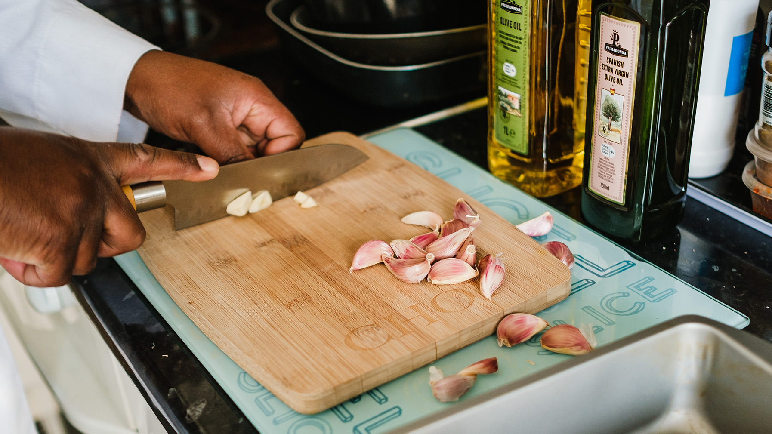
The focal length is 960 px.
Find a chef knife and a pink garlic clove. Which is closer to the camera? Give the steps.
Chef knife: at (245, 180), depth ≈ 67.5 cm
Pink garlic clove: at (565, 341), depth ≈ 56.0 cm
Comparison: 56.0 < 67.5
Answer: pink garlic clove
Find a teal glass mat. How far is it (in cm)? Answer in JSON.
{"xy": [409, 396], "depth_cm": 54.3}
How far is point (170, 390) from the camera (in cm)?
56.0
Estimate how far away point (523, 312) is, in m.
0.585
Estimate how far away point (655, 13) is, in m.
0.557
